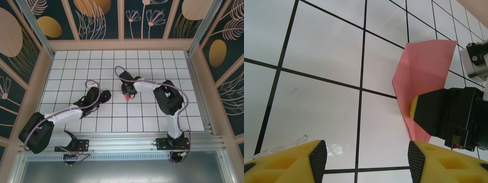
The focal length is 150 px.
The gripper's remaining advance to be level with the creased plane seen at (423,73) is 17.7 cm.
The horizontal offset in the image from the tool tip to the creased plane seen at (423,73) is 9.7 cm to the right.
